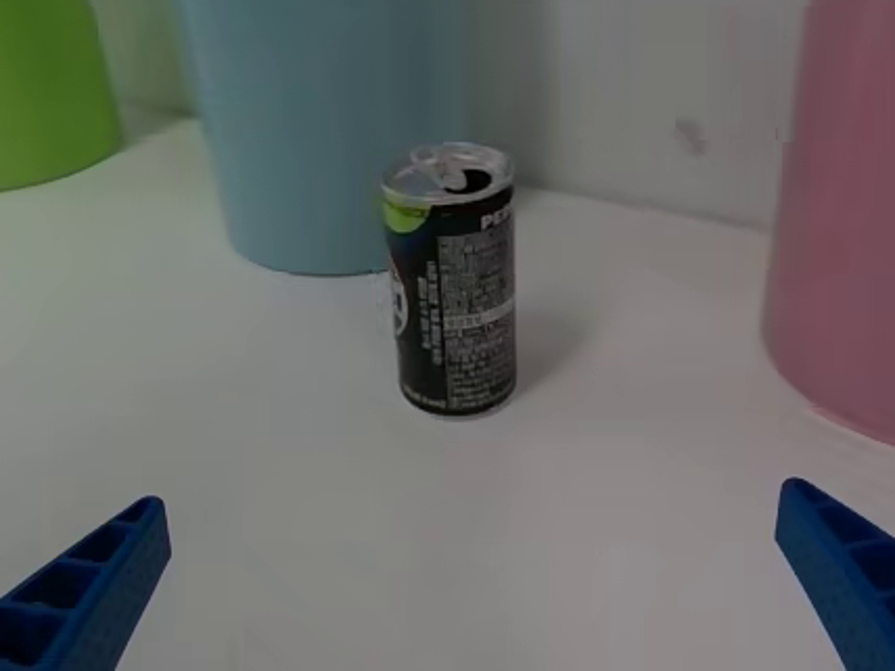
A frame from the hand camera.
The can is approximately 0.047 m in width.
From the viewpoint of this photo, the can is 0.298 m away.
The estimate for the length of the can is 0.112 m.
